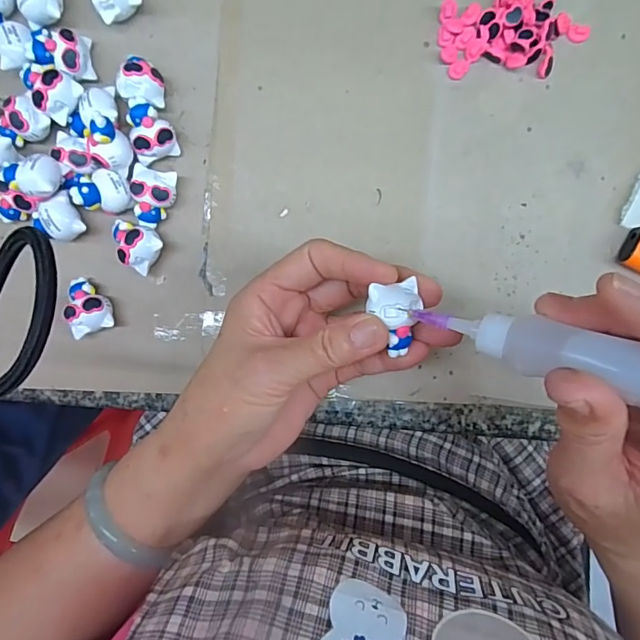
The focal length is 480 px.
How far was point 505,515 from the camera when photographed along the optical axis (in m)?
0.332

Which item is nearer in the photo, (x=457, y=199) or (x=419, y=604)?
(x=419, y=604)

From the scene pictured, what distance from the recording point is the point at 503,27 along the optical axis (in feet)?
0.923

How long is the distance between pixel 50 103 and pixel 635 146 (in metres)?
0.341

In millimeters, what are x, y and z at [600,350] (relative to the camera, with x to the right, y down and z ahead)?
(91, 10, 159)

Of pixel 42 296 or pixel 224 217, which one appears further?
pixel 224 217

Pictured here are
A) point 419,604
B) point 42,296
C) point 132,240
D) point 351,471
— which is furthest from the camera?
point 351,471

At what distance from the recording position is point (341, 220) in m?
0.293

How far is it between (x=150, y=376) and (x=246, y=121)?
16.8 cm

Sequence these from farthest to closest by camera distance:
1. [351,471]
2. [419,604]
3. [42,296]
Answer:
[351,471], [419,604], [42,296]

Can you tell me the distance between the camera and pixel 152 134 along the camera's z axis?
10.66 inches

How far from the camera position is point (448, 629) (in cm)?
19.8

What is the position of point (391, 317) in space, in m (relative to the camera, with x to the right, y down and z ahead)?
(0.031, -0.001, 0.214)

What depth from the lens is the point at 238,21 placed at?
0.950 feet

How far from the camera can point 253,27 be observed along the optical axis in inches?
11.39

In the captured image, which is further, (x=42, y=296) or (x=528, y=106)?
(x=528, y=106)

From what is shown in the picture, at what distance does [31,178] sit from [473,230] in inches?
9.91

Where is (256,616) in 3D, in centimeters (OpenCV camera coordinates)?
(-2.6, 12.0, 19.0)

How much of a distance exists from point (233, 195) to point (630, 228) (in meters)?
0.238

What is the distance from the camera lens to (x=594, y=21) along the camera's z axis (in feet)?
0.960

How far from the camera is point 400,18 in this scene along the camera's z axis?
0.290 m

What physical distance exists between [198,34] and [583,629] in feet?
1.211

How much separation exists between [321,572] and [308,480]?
0.379 ft
